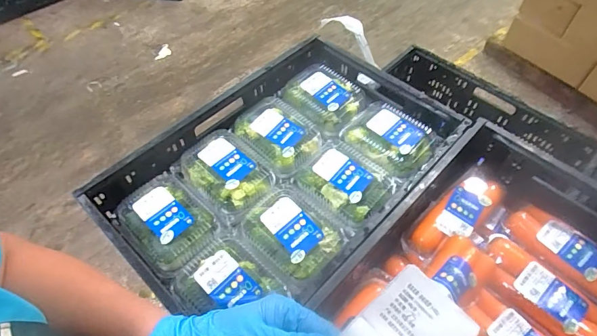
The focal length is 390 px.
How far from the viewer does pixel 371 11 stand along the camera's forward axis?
7.582ft

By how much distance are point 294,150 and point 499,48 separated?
1765 mm

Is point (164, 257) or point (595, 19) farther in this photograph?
point (595, 19)

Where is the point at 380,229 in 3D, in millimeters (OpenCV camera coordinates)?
(128, 95, 607)

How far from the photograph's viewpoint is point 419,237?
0.70 m

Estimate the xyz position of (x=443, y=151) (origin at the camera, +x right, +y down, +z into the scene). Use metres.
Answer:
(0.257, -0.029, 0.691)

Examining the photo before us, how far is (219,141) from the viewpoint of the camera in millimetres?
738

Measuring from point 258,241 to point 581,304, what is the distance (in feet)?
1.69

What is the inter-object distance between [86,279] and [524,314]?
624mm

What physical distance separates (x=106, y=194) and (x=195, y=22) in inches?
75.48

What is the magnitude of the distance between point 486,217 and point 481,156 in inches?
4.72

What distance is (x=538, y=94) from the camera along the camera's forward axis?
76.47 inches

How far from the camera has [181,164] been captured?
2.451ft

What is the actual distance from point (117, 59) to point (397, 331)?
2.27m

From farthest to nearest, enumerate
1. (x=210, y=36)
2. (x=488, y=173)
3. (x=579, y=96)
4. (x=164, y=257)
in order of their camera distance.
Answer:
(x=210, y=36)
(x=579, y=96)
(x=488, y=173)
(x=164, y=257)

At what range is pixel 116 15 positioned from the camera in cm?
240.8

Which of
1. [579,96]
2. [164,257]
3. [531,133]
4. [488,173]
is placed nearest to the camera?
[164,257]

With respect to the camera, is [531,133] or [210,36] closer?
[531,133]

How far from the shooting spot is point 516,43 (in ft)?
6.47

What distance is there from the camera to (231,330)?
0.870 feet

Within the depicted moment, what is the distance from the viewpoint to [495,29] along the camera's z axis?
2.32 meters

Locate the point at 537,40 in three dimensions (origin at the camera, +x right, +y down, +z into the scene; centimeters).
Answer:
(115.5, -61.6, 188.5)

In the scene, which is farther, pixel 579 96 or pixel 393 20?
pixel 393 20
